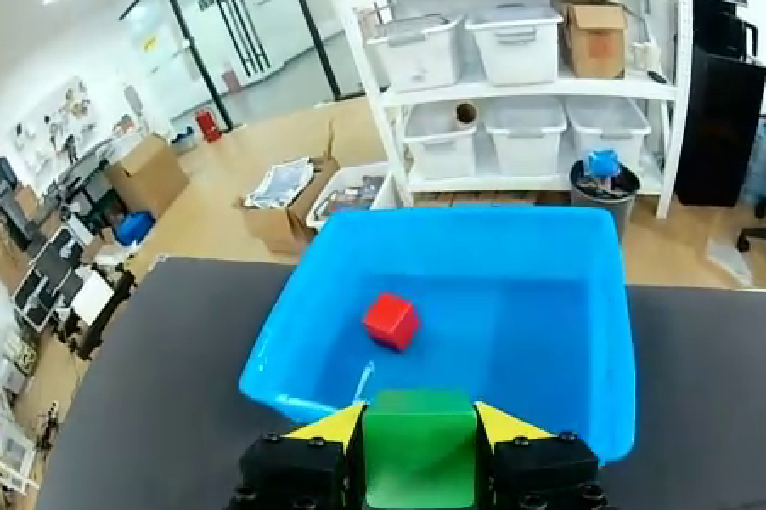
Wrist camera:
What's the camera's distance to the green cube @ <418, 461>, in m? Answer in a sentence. In this image, the depth of the green cube @ <418, 461> is roughly 0.096 meters.
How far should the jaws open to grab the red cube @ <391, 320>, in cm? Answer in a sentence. A grasp on the red cube @ <391, 320> requires a jaw opening of about 3.8 centimeters.
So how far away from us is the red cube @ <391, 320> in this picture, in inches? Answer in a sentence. The camera sees the red cube @ <391, 320> at a depth of 10.1 inches.
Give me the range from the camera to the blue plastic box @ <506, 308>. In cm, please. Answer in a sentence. Looking through the camera, the blue plastic box @ <506, 308> is about 27.4 centimeters away.
